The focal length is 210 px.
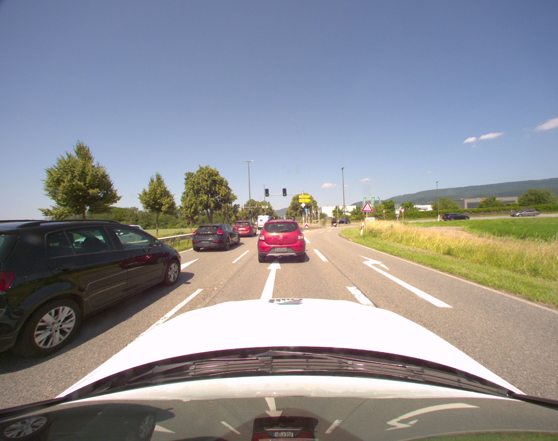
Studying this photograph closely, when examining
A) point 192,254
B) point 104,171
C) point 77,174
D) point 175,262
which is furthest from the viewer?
point 104,171

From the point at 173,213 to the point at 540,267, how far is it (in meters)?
37.9

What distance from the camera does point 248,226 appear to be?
736 inches

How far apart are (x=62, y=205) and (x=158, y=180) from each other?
1434cm

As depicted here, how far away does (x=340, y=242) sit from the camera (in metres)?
13.1

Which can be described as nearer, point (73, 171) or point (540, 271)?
point (540, 271)

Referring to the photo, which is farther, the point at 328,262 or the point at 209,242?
the point at 209,242

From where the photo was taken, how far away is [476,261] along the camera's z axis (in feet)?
23.7

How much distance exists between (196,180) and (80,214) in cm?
3290

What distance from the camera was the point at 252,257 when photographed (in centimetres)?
864

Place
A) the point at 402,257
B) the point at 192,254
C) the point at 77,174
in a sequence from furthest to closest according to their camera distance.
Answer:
the point at 77,174, the point at 192,254, the point at 402,257

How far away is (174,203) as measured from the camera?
3523 cm

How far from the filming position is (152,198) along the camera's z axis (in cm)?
3270

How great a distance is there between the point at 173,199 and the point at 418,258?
1444 inches

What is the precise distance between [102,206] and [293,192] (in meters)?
26.3

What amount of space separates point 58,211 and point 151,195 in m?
13.1

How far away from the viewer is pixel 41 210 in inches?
748

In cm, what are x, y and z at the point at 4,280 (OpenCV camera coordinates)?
(-289, 62, 216)

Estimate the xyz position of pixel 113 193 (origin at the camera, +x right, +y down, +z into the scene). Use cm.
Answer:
(-1852, -279, 2278)

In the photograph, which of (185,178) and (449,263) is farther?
(185,178)

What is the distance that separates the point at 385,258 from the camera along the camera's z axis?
780cm

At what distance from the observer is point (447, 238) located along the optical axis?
9834 mm

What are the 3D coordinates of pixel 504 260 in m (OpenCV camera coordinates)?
(6.93, 1.28, 6.53)
